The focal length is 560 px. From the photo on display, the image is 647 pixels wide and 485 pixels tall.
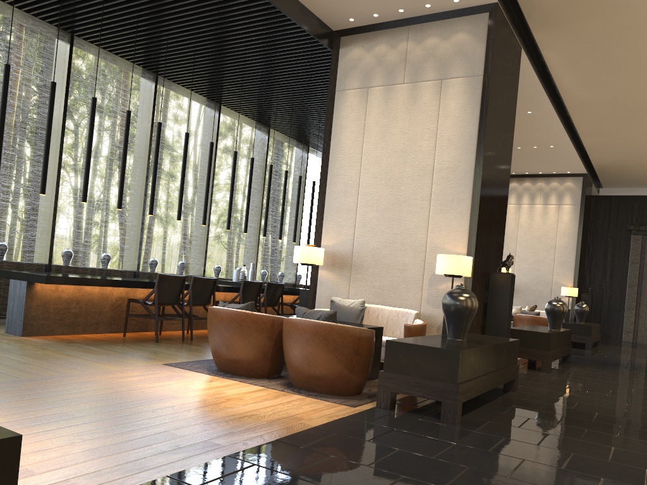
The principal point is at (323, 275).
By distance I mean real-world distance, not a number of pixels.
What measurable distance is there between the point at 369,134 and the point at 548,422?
4120 mm

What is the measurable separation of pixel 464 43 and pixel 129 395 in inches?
205

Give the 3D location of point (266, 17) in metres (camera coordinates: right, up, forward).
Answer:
(-0.67, 3.03, 6.55)

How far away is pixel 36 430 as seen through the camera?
115 inches

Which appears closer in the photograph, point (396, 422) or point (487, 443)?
point (487, 443)

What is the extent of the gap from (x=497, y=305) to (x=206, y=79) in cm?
577

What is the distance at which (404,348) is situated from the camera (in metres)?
4.15

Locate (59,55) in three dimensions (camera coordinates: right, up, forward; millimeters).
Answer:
(-3567, 2974, 7544)

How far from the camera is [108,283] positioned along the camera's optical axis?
6.61 metres

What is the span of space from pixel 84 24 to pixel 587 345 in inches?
421

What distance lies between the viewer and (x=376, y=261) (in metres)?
6.82

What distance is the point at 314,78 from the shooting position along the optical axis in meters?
8.40

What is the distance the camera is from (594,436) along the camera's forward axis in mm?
3944

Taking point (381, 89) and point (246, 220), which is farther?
point (246, 220)

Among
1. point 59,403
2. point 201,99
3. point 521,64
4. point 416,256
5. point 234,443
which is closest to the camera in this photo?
point 234,443

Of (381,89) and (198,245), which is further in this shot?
(198,245)

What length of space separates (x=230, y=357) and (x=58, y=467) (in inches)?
98.3

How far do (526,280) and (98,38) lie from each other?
1127cm

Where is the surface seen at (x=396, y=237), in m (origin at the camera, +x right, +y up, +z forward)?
(0.87, 0.46, 6.70)

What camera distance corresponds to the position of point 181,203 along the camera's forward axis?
314 inches

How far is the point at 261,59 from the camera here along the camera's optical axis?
7858 millimetres

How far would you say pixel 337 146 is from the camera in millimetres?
7200

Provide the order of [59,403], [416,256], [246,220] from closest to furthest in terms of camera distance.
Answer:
1. [59,403]
2. [416,256]
3. [246,220]
